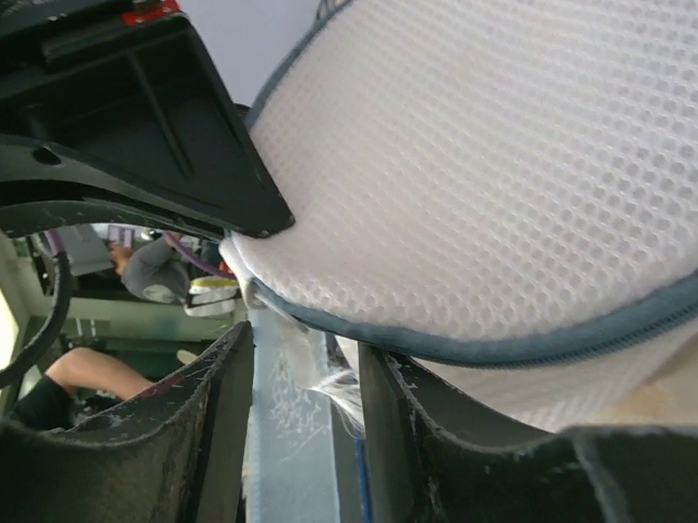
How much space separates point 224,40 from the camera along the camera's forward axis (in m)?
0.68

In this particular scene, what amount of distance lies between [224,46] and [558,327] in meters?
0.70

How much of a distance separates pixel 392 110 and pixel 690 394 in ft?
0.42

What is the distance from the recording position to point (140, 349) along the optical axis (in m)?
4.83

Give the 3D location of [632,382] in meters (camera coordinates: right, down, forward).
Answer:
(0.093, 0.040, 0.159)

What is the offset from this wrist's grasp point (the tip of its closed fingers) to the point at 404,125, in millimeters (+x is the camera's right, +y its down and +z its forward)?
(31, -64, 0)

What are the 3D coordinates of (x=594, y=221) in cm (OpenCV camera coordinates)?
(6.2, -1.0, 12.3)

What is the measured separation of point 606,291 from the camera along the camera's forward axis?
0.382 ft

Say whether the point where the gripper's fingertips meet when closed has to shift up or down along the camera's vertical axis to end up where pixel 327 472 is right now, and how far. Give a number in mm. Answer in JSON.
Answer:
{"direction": "down", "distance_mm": 172}

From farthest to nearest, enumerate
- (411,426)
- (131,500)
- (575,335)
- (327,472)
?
1. (327,472)
2. (575,335)
3. (411,426)
4. (131,500)

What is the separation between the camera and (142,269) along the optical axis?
9.271 ft

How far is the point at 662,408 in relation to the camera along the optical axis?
0.16 metres

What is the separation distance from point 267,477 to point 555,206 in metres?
0.64

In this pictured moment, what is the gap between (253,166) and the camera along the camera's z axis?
0.15 meters

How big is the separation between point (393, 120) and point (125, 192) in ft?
0.30

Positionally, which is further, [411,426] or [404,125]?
[404,125]

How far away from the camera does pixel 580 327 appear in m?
0.12

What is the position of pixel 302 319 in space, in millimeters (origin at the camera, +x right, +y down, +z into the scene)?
(-14, 17, 136)

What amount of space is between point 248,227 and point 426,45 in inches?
3.26

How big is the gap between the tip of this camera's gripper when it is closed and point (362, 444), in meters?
0.26

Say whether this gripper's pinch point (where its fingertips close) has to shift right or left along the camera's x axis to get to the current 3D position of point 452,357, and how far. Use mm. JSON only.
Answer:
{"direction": "right", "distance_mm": 41}

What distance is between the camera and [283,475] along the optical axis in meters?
0.58

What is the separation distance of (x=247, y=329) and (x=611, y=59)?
12.4cm

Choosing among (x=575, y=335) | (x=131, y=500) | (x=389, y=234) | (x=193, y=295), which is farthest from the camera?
(x=193, y=295)

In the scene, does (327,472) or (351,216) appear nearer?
(351,216)

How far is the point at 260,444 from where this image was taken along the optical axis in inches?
28.52
